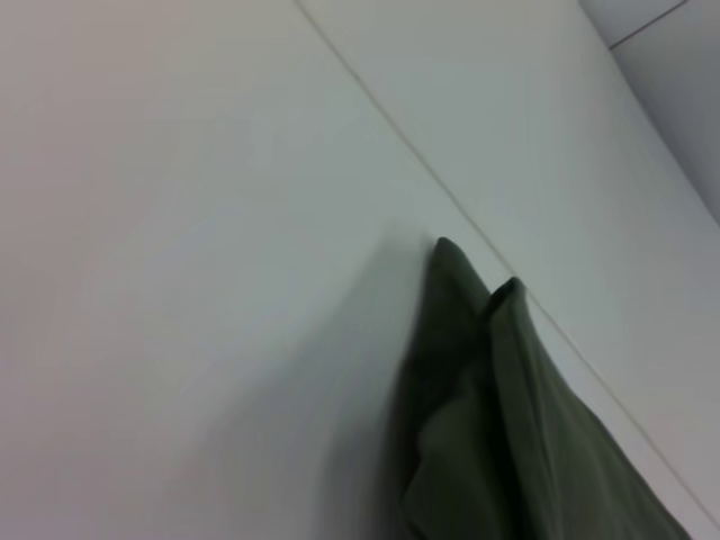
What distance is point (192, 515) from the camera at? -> It's roughly 177 mm from the lens.
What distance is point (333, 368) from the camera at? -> It's roughly 242 mm from the lens.
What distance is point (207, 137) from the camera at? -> It's roughly 241 mm from the lens.
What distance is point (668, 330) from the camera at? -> It's roughly 563 mm from the lens.
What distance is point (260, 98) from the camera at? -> It's roughly 275 mm from the lens.
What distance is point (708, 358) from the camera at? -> It's roughly 616 mm from the lens.
